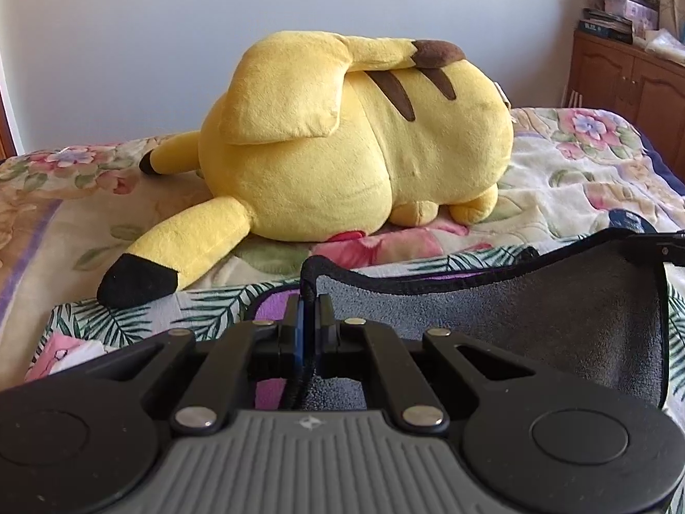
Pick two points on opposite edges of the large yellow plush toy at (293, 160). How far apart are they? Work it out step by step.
Real size ≈ 22.4 cm
Opposite edges: (265, 38), (313, 242)
Size in the image = √((313 − 265)² + (242 − 38)²) = 210 px
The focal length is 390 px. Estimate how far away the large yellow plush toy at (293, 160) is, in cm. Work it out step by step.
Depth = focal length × real size ÷ size in the image = 390 × 22.4 ÷ 210 = 41.6 cm
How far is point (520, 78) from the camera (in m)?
1.463
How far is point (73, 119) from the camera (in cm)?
132.7
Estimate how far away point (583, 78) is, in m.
1.369
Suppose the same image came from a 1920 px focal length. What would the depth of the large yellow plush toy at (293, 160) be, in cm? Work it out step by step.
Depth = focal length × real size ÷ size in the image = 1920 × 22.4 ÷ 210 = 204.8 cm
